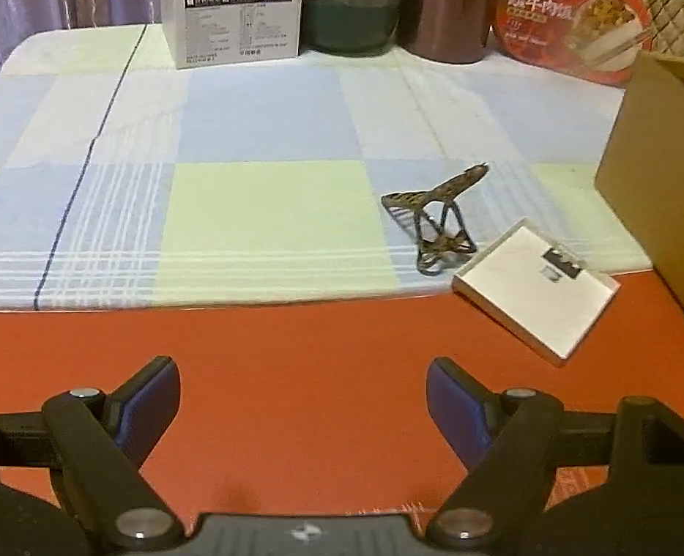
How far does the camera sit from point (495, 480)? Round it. Approximately 7 cm.
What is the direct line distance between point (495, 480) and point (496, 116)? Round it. Looks like 49 cm.
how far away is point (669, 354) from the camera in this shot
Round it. About 32 cm from the camera.
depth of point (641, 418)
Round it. 9 cm from the camera.
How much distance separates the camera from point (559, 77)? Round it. I'd estimate 60 cm.
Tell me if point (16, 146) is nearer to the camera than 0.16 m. No
